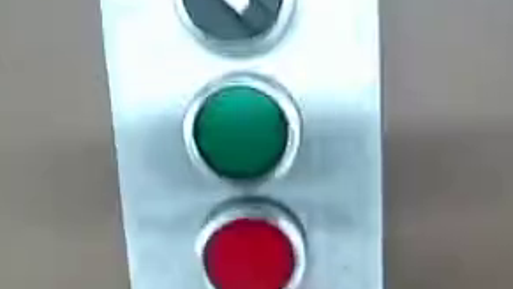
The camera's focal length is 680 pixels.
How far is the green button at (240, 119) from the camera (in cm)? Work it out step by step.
Physical span ~ 2.4 cm
Edges: (240, 85), (240, 180)
Apparent span = 180 - 85 = 95 px
Distance = focal length * physical span / apparent span = 680 * 2.4 / 95 = 17.2 cm
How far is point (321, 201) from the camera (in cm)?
18.2
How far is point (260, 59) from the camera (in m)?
0.173
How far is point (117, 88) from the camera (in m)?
0.176
